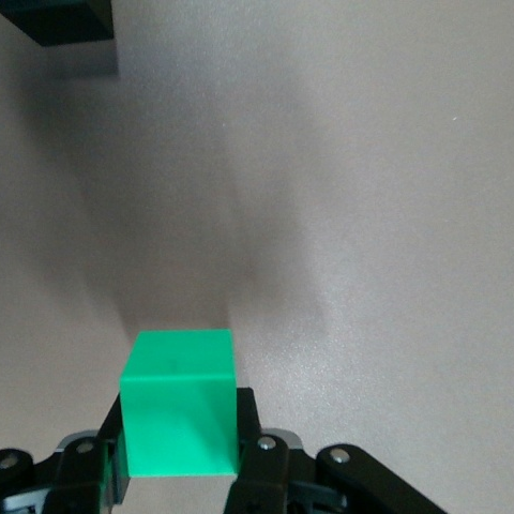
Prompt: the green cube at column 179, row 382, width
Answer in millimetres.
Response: 34 millimetres.

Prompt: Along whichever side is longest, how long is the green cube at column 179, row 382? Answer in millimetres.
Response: 51 millimetres.

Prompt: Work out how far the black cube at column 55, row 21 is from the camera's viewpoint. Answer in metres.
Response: 0.168 metres.

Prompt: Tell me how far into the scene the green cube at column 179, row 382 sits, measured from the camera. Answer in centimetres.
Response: 12.3 centimetres.

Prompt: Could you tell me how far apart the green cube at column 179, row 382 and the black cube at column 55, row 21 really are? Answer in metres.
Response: 0.151 metres.

